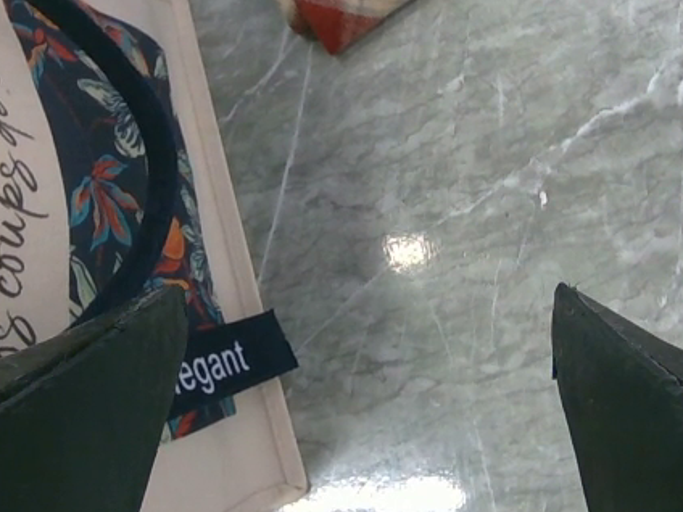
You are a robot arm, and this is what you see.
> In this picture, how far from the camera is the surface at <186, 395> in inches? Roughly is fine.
about 12 inches
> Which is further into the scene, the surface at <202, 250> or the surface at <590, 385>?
the surface at <202, 250>
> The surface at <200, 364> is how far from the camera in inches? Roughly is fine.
about 13 inches
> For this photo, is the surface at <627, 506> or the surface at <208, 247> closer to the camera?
the surface at <627, 506>
